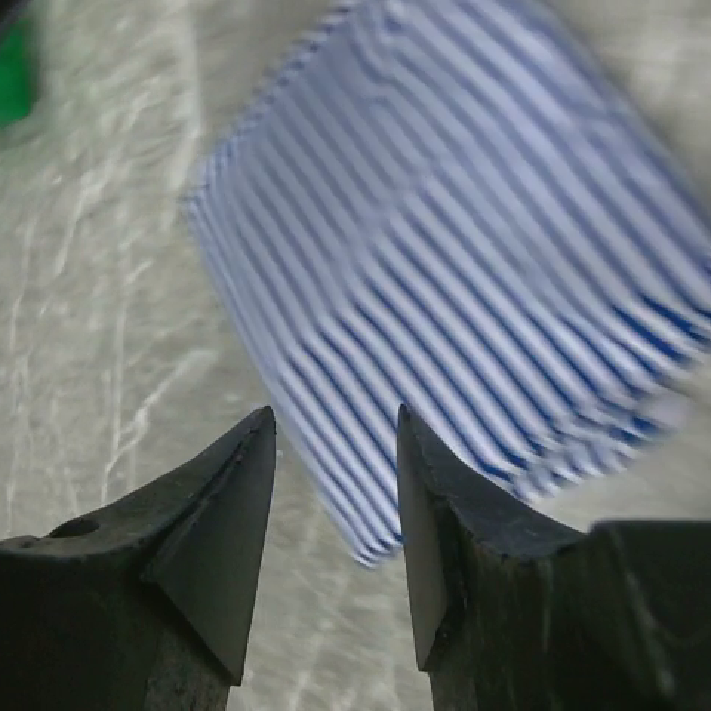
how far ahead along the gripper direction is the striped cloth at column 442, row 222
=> 0.126 meters
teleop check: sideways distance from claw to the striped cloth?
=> right by 0.043 meters
